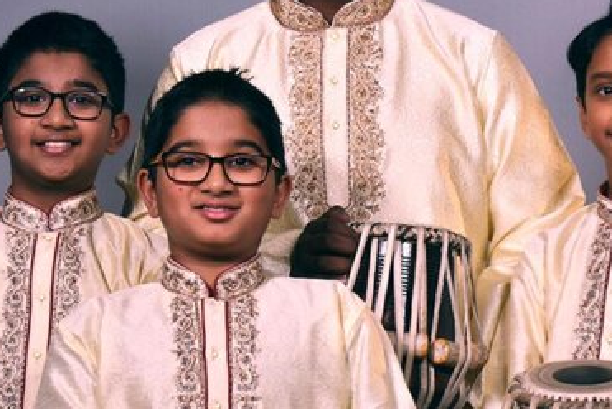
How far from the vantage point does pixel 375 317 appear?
3.44m

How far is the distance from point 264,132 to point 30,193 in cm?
62

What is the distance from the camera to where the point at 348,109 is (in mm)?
4104

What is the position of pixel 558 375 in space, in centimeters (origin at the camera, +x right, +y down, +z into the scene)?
(42, 29, 345)

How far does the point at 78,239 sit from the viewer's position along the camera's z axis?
3854 mm

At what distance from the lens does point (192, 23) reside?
501 centimetres

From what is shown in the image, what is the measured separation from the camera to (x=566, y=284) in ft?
12.5

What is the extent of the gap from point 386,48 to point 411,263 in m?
0.71

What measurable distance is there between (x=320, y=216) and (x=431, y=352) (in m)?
0.52

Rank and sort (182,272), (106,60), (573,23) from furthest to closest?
(573,23) > (106,60) > (182,272)

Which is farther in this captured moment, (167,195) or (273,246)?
(273,246)

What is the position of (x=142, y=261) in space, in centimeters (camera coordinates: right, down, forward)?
(-30, 11, 389)

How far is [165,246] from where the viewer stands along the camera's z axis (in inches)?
154

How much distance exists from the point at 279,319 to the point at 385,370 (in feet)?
0.62

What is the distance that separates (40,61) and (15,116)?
0.12m

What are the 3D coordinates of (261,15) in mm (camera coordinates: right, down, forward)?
(-90, -385, 4251)

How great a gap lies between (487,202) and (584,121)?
0.32 m

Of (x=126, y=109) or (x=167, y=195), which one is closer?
(x=167, y=195)

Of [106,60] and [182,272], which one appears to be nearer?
[182,272]

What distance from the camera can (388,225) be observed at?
11.9 feet

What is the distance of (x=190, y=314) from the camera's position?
334cm

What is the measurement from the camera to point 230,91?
349 cm

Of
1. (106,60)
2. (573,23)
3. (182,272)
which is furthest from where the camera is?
(573,23)
